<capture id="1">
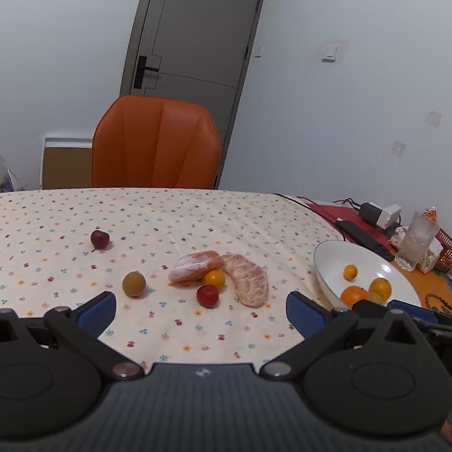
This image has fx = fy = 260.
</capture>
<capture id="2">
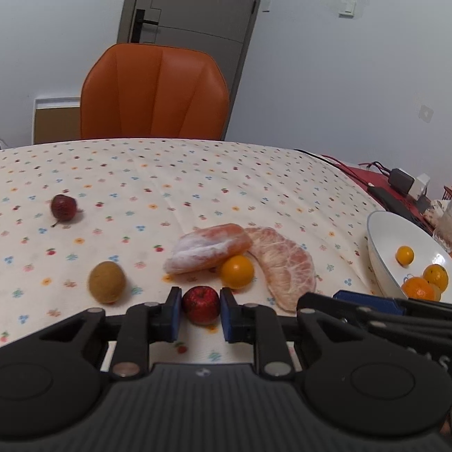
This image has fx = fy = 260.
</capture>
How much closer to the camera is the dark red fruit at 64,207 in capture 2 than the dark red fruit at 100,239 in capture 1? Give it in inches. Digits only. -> 4.6
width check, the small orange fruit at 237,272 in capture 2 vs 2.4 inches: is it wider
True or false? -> False
